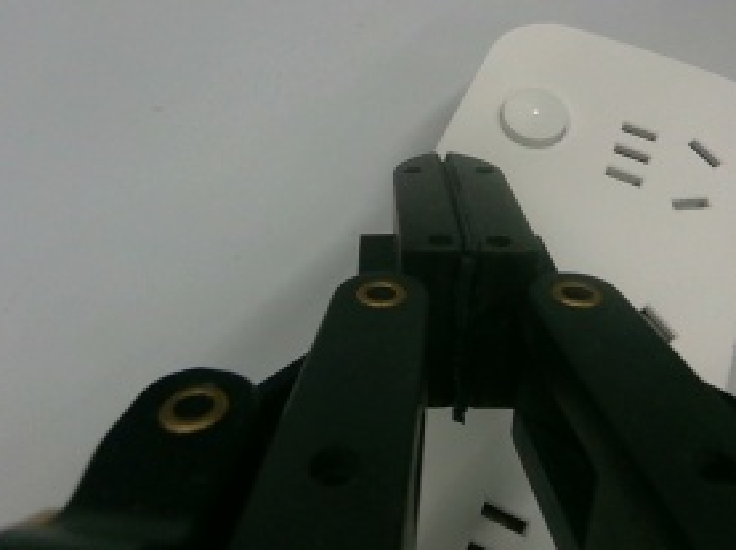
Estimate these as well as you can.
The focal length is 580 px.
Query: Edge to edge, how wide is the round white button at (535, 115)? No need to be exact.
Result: 14 millimetres
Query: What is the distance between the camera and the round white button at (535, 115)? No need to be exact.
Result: 129 millimetres
